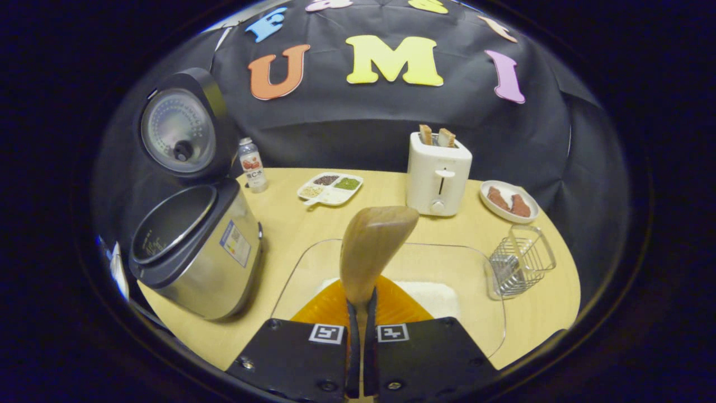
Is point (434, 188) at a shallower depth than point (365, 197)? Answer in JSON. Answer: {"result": true}
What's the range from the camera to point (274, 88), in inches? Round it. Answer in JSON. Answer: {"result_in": 21}
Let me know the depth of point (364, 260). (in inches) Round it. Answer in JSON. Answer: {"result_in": 3}
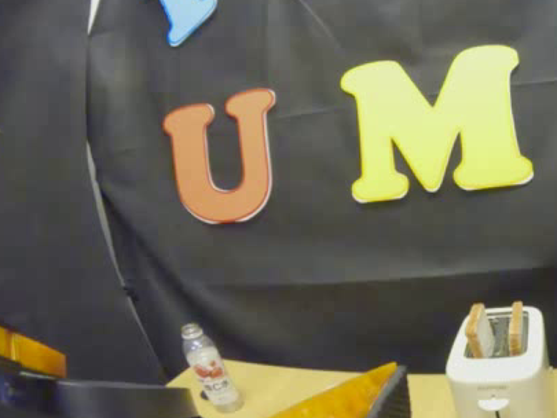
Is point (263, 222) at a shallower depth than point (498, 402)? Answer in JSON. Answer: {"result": false}
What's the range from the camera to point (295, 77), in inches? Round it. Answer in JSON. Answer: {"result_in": 37}
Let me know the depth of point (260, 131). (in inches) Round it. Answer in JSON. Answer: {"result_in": 39}
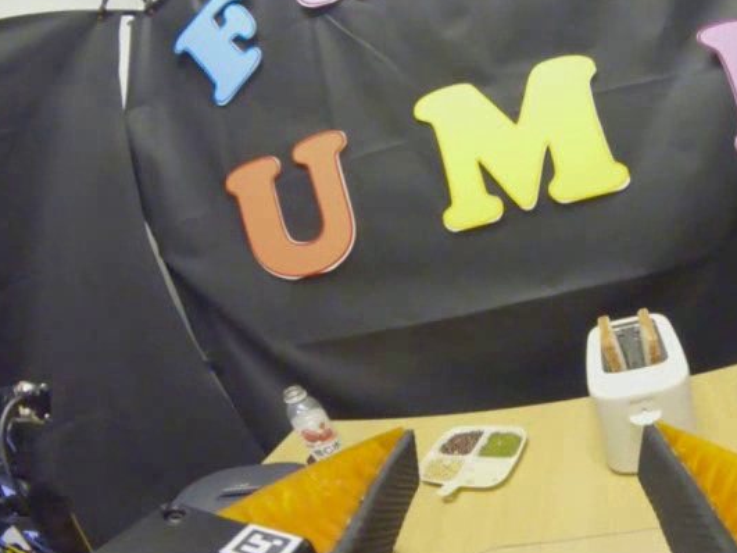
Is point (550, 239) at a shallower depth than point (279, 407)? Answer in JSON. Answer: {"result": true}
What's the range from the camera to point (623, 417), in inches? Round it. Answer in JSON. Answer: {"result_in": 17}
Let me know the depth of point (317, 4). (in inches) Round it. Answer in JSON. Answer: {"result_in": 33}
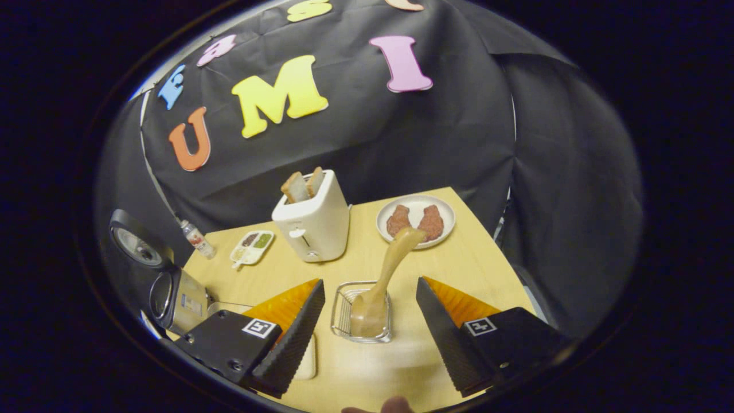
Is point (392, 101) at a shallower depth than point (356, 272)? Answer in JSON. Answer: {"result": false}
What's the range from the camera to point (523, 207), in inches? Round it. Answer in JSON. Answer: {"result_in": 24}
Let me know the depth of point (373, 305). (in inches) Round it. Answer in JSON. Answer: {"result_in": 8}
